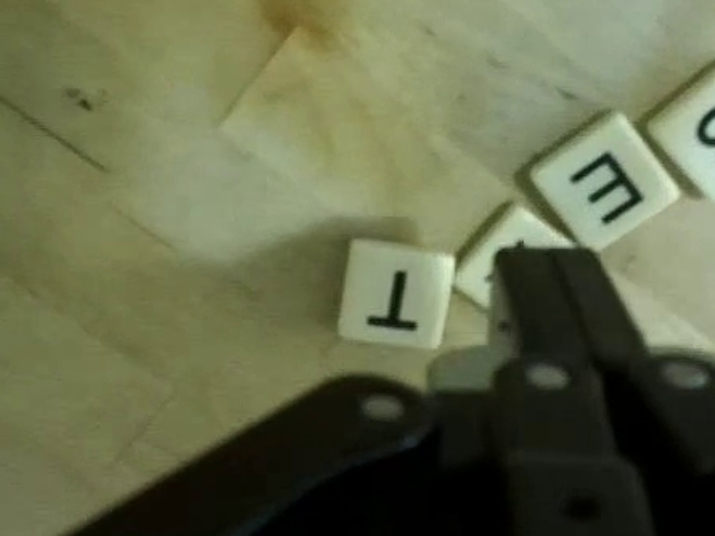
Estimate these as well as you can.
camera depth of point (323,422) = 0.12 m
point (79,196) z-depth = 0.21 m
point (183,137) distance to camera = 0.20 m
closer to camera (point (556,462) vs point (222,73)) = Point (556,462)
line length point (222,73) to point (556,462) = 0.11 m
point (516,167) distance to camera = 0.20 m
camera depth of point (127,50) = 0.19 m
